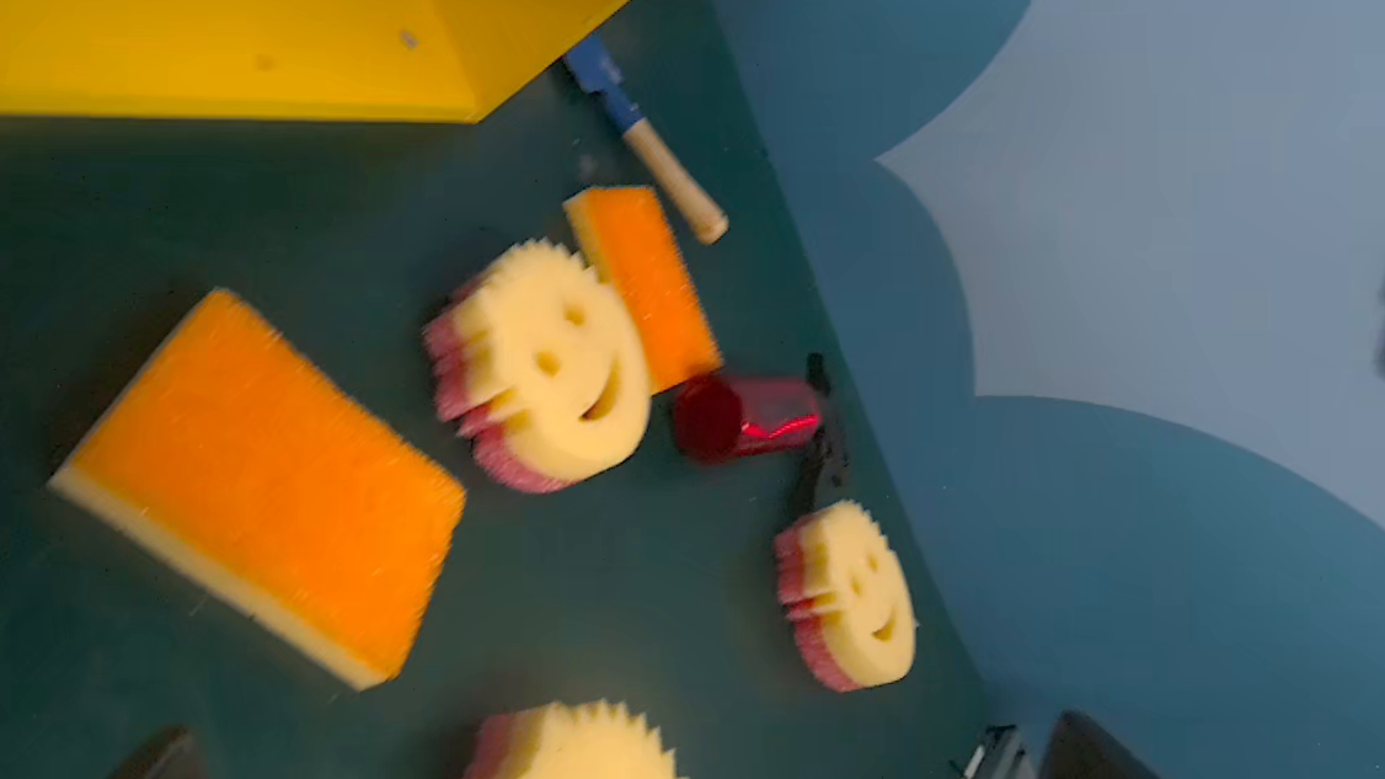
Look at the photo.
If you measured the orange sponge at x=235, y=460 with a tape, what would you get along its longest side in centimetres? No need to be exact. Answer in JSON. -> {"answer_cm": 11}
From the camera's point of view, is the orange sponge at x=235, y=460 or the wooden handle at x=710, y=224 farther away? Answer in JSON. -> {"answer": "wooden handle"}
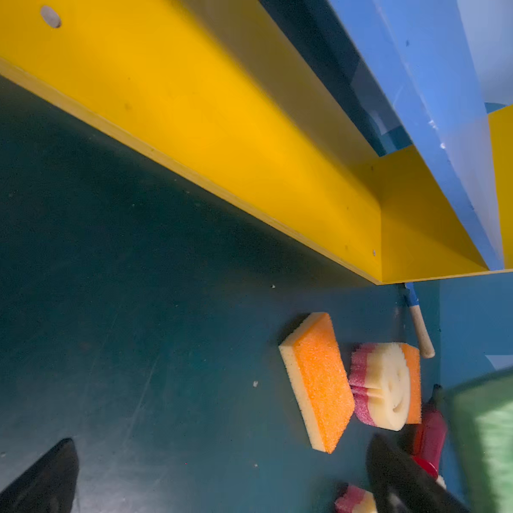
From the camera's point of view, is the orange sponge at x=309, y=349 or the wooden handle at x=426, y=346 farther away? Answer in JSON. -> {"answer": "wooden handle"}
